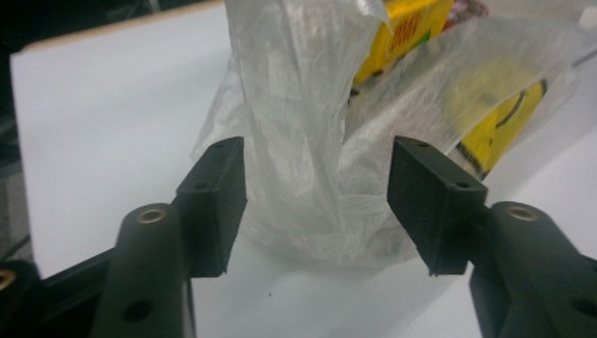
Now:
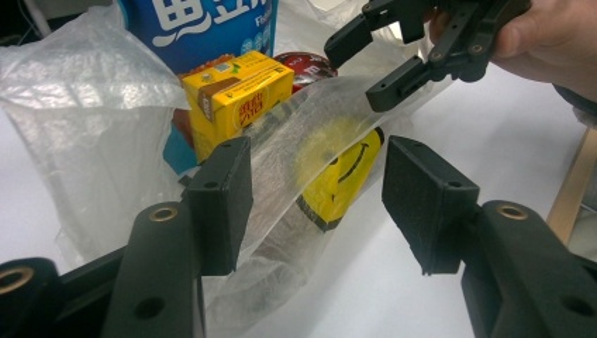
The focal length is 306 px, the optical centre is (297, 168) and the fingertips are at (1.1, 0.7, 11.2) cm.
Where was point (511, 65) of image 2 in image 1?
out of view
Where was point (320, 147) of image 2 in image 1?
[482, 89]
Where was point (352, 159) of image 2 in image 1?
[509, 107]
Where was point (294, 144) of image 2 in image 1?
[455, 82]
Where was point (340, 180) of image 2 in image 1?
[497, 126]
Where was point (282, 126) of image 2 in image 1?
[438, 62]
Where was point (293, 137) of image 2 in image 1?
[453, 74]
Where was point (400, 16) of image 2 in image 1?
out of view
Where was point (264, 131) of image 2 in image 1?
[416, 66]
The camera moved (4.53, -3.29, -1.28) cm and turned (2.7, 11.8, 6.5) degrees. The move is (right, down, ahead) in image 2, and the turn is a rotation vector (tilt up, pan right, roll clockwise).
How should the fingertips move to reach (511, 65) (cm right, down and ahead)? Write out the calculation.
In image 1: out of view, so can't triangulate
Depth ~ 24.1 cm
Right of the camera ~ 17.1 cm
Down from the camera ~ -8.2 cm
Offset = (right, down, depth) - fingertips = (17.1, -8.2, 24.1) - (1.1, 0.7, 11.2) = (16.0, -8.9, 12.9) cm
Between the fingers? no
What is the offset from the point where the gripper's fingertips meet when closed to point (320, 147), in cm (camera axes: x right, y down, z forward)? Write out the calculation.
In image 1: (482, 89)
Lens distortion: small
Without the rotation = (482, 89) rotated by (-2.7, -11.8, -6.5) degrees = (395, 96)
Parallax in x = 395 - 320 = 75 px
Pixels from centre = 395 - 297 = 98 px
Depth = (focal length * move right - pixels from centre * move ahead) / parallax = (306 * 4.53 - 98 * (-1.28)) / 75 = (1386.18 - (-125.44)) / 75 = 1511.62 / 75 = 20.2 cm
Right of the camera = (x - centre x) * depth / focal length = (320 - 297) * 20.2 / 306 = 1.5 cm
Down from the camera = (y - centre y) * depth / focal length = (147 - 168) * 20.2 / 306 = -1.4 cm
Offset = (right, down, depth) - fingertips = (1.5, -1.4, 20.2) - (1.1, 0.7, 11.2) = (0.4, -2.1, 9.0) cm
Between the fingers? no
